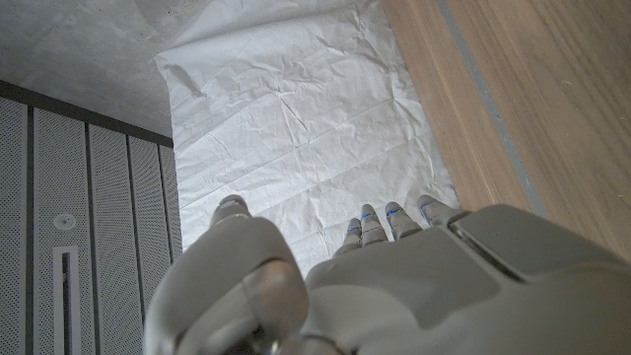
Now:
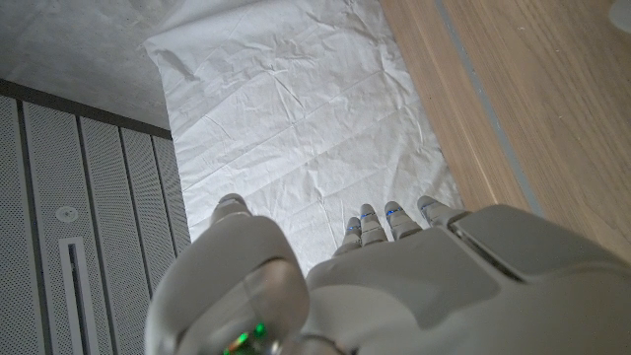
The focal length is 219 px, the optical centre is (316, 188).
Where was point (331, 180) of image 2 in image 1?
[334, 211]
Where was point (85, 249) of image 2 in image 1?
[79, 259]
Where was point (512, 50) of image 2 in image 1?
[552, 105]
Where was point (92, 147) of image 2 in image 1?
[97, 154]
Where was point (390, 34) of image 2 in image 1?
[402, 62]
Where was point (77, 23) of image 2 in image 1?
[92, 35]
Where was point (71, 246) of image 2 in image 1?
[65, 254]
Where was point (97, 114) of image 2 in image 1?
[106, 122]
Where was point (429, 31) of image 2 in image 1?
[446, 66]
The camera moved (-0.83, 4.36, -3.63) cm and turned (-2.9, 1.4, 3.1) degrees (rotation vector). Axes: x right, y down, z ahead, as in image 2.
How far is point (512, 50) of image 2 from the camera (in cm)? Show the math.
Same point in image 1: (552, 105)
Lens distortion: small, but non-square pixels can throw off triangulation
Depth ≈ 21.8 cm
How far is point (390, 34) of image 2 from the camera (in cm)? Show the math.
Same point in image 1: (402, 62)
Lens distortion: small, but non-square pixels can throw off triangulation
Depth ≈ 59.5 cm
